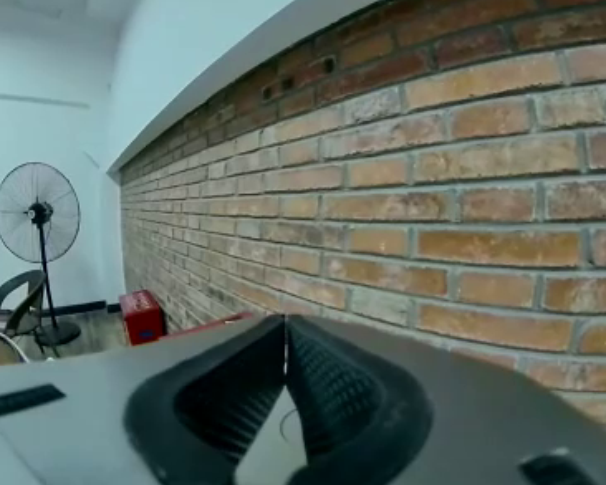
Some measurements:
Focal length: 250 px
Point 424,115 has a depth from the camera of 325 mm.
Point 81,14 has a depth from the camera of 1301 mm.
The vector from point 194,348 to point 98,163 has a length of 2692 mm.
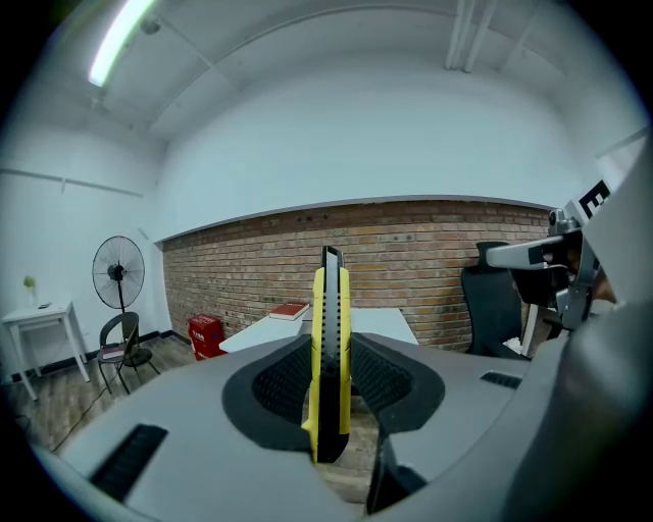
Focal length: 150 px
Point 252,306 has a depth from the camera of 1156 mm.
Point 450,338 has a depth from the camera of 811 mm.
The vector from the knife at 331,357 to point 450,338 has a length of 1186 mm.
